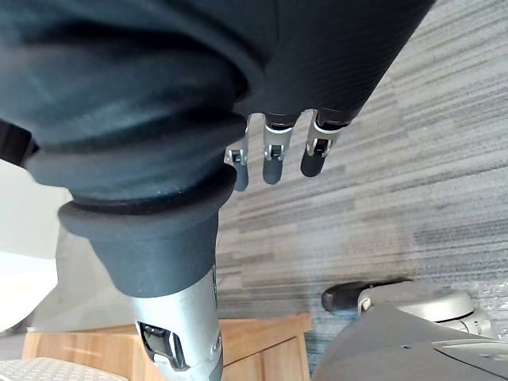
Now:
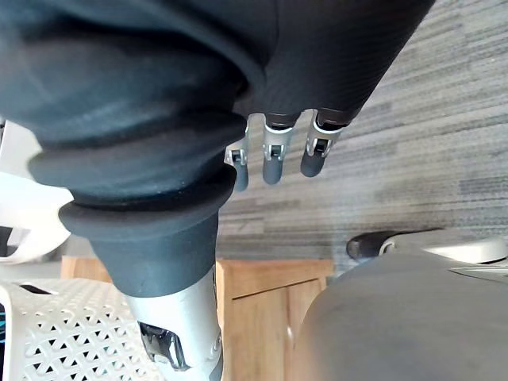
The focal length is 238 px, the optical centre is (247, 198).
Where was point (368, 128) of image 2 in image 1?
[328, 187]
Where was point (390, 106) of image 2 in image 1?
[344, 169]
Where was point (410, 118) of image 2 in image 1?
[363, 178]
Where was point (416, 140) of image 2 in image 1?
[370, 197]
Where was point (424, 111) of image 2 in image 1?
[374, 172]
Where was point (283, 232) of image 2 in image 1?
[260, 287]
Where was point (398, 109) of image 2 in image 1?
[352, 171]
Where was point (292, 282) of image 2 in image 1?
[265, 343]
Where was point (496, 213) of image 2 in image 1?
[449, 261]
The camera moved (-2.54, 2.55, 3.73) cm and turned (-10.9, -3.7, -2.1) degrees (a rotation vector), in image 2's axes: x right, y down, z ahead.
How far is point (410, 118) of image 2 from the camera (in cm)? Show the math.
In image 1: (363, 178)
Lens distortion: small
Corrected for the turn = (363, 178) rotated by (10.9, 3.7, 2.1) degrees = (389, 134)
Parallax in x = 389 − 410 = -21 px
Pixels from centre = 389 − 247 = 142 px
Depth = (focal length × move right − pixels from centre × move ahead) / parallax = (238 × (-2.54) − 142 × 3.73) / (-21) = (-604.52 − 529.66) / (-21) = -1134.18 / (-21) = 54.0 cm
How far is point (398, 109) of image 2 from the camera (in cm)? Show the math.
In image 1: (352, 171)
Lens distortion: small
Corrected for the turn = (352, 171) rotated by (10.9, 3.7, 2.1) degrees = (378, 126)
Parallax in x = 378 − 398 = -20 px
Pixels from centre = 378 − 247 = 131 px
Depth = (focal length × move right − pixels from centre × move ahead) / parallax = (238 × (-2.54) − 131 × 3.73) / (-20) = (-604.52 − 488.63) / (-20) = -1093.15 / (-20) = 54.7 cm
